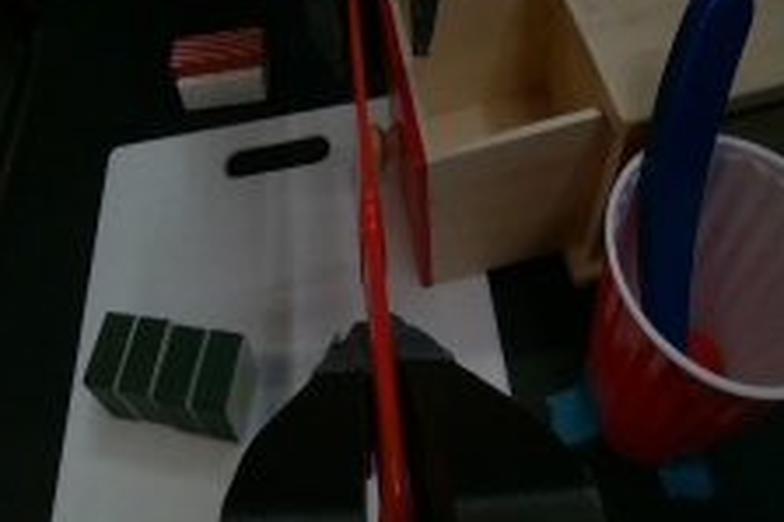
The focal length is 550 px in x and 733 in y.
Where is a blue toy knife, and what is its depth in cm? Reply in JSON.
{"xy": [691, 103], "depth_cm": 22.4}
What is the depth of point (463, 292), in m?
0.356
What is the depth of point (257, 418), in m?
0.332
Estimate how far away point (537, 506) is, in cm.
7.2
